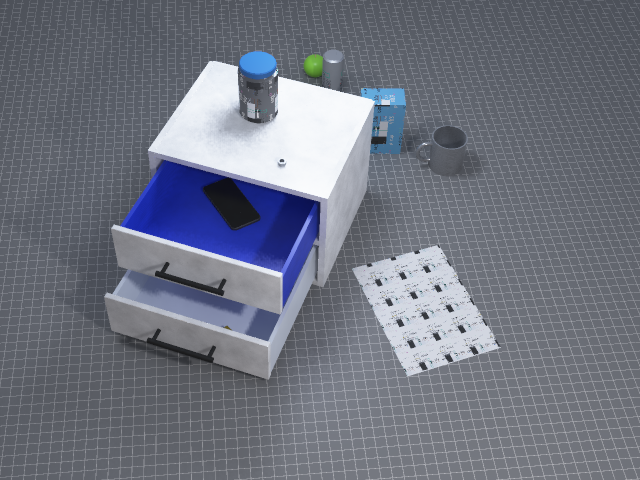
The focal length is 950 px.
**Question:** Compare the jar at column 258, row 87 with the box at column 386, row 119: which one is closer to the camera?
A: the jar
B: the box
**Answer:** A

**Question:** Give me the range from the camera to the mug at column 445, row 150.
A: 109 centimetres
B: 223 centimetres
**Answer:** B

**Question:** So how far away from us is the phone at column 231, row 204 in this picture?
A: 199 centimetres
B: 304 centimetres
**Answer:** A

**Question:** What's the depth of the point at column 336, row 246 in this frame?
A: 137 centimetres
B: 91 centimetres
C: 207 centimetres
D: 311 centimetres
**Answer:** C

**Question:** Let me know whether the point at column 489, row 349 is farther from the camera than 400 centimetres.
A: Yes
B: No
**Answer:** B

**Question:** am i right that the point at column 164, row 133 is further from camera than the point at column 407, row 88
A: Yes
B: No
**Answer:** B

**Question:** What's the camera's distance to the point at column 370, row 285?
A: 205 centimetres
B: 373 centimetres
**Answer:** A

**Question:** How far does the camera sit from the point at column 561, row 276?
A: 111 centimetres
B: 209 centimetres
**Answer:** B

